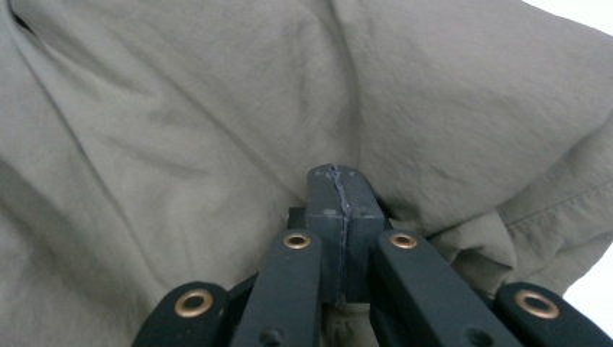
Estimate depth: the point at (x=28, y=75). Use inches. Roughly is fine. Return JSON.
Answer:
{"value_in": 5}
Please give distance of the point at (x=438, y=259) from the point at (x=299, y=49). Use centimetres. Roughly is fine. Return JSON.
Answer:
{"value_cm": 8}
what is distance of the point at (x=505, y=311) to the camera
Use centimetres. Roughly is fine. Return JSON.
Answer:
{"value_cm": 6}
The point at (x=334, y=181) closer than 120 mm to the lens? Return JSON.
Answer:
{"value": true}
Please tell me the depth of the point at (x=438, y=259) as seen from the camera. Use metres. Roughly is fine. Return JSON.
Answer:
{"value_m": 0.07}
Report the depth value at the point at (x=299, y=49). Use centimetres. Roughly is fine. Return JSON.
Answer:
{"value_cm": 10}
